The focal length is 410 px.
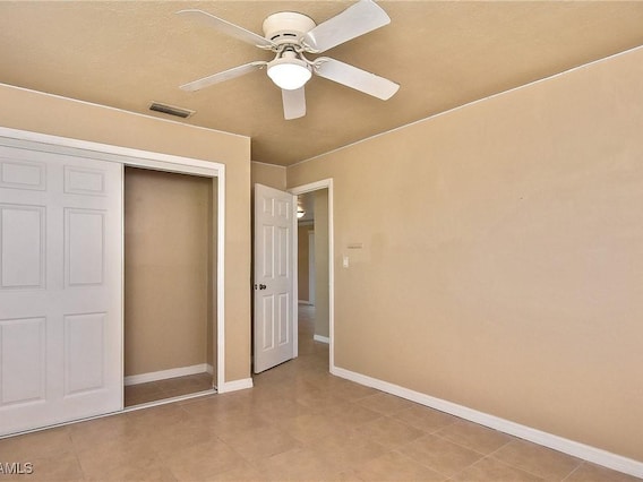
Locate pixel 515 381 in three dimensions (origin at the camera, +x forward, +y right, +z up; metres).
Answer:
(2.96, 1.40, -1.02)

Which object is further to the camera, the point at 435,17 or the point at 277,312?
the point at 277,312

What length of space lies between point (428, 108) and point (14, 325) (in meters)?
3.57

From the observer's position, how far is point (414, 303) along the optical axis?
12.2 feet

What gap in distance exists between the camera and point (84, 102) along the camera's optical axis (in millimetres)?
3211

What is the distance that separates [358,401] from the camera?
370 cm

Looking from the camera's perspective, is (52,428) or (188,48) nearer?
(188,48)

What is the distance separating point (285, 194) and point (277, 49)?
3.02 meters

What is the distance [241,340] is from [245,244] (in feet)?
3.10

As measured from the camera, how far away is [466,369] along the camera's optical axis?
129 inches

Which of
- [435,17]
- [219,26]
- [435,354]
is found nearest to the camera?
[219,26]

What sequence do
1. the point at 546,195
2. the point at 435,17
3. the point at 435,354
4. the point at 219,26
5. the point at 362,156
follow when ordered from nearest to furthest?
the point at 219,26, the point at 435,17, the point at 546,195, the point at 435,354, the point at 362,156

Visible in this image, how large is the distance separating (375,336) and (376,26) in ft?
9.79

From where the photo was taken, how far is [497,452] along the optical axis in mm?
2709

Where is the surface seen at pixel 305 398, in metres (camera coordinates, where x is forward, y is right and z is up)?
(3.75, -0.15, -1.45)

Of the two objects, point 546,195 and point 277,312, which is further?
point 277,312

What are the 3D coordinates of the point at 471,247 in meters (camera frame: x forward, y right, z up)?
(3.28, 1.20, -0.05)

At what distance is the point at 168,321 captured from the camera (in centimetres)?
446

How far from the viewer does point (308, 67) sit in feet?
6.98

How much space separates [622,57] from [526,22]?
826 millimetres

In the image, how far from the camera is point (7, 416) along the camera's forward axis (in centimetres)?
288

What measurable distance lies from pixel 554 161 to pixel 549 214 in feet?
1.19

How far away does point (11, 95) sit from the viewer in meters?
2.94
